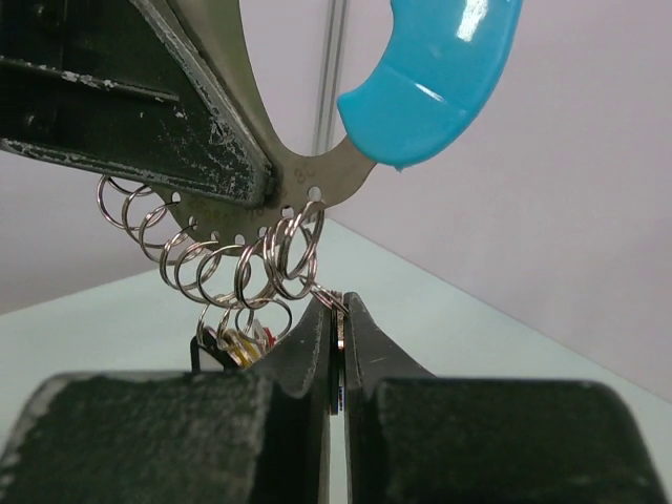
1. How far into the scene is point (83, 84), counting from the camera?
12 centimeters
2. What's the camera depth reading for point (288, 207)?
12 centimeters
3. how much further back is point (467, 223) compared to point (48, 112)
61 centimeters
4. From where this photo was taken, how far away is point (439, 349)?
63 centimeters
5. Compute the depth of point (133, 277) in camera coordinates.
68 centimeters
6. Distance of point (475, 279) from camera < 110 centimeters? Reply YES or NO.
YES
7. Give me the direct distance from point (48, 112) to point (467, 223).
69 centimeters
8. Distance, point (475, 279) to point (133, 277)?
60 centimeters
